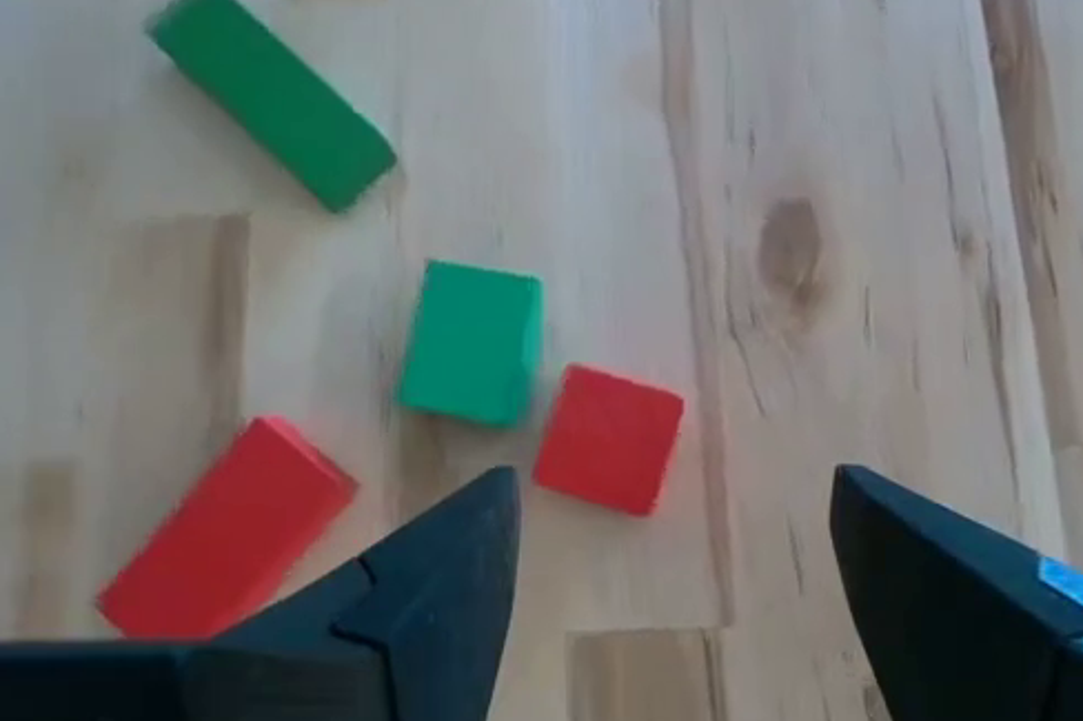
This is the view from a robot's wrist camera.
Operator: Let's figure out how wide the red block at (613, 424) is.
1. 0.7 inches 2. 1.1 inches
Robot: 2. 1.1 inches
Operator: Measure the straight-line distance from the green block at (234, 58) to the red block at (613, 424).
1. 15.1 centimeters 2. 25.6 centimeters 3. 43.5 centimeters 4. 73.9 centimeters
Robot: 1. 15.1 centimeters
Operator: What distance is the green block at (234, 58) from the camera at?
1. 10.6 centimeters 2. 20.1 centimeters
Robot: 2. 20.1 centimeters
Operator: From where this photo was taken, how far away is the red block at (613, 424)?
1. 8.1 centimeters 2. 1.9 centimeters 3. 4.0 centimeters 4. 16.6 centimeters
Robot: 4. 16.6 centimeters
